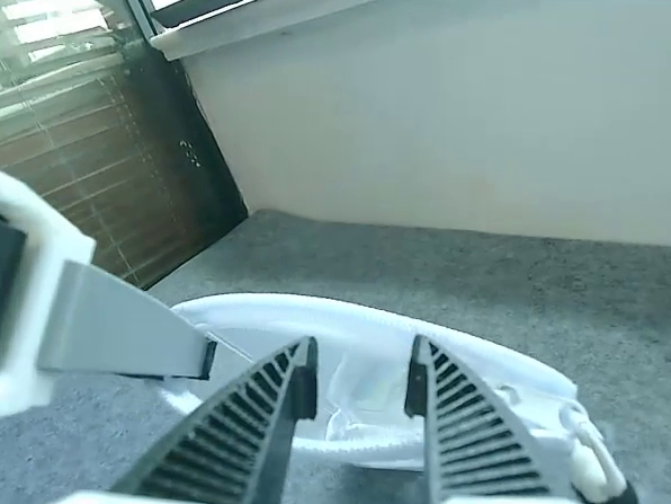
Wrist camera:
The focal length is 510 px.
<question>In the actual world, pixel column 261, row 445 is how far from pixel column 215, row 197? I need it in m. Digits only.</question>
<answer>0.642</answer>
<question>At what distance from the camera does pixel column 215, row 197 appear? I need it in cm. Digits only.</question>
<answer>70.8</answer>
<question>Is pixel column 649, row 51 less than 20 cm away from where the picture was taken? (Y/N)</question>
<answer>N</answer>
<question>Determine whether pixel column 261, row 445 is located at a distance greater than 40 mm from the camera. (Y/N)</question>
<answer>Y</answer>
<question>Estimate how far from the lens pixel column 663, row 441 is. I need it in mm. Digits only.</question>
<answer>274</answer>
